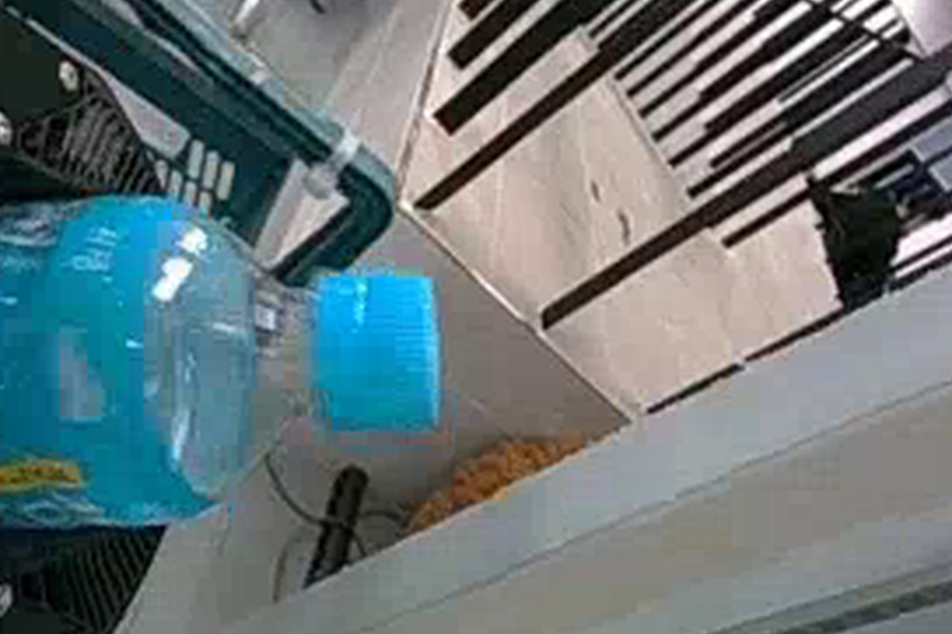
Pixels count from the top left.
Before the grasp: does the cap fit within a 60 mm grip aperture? Yes.
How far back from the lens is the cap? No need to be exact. 162 mm.
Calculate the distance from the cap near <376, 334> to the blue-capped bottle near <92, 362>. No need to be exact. 56 mm.
